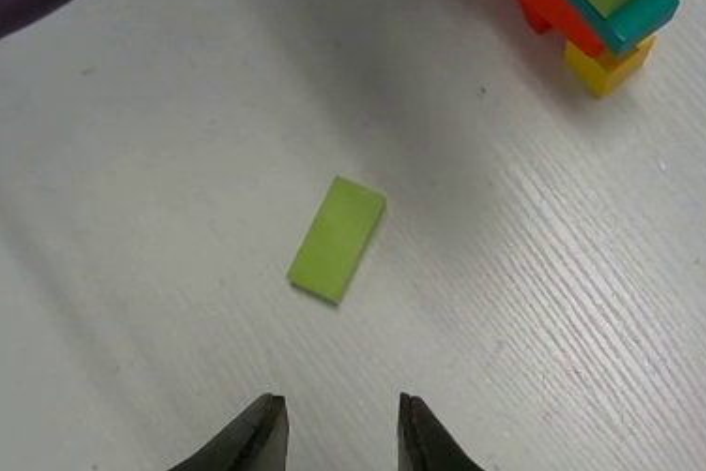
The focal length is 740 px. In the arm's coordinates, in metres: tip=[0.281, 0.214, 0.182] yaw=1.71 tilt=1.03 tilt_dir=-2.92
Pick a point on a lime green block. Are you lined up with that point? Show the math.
Lime green block: at (348, 216)
Spot straight below the gripper: (408, 424)
Gap right in the picture ≈ -0.025 m
Gap up in the picture ≈ 0.089 m
Picture right, in the arm's axes = (cos(yaw), sin(yaw)) = (cos(1.71), sin(1.71)) = (-0.139, 0.990)
Picture up, in the arm's axes = (-sin(yaw), cos(yaw)) = (-0.990, -0.139)
Move = gap right × picture right + gap up × picture up = -0.025 × (-0.139, 0.990) + 0.089 × (-0.990, -0.139) = (-0.085, -0.037) m
Target = tip + move = (0.281, 0.214) + (-0.085, -0.037) = (0.196, 0.177) m
Distance to move = √((-0.085)² + (-0.037)²) = 0.093 m
Lined up (within 0.02 m)? 0.093 ≥ 0.02, so no
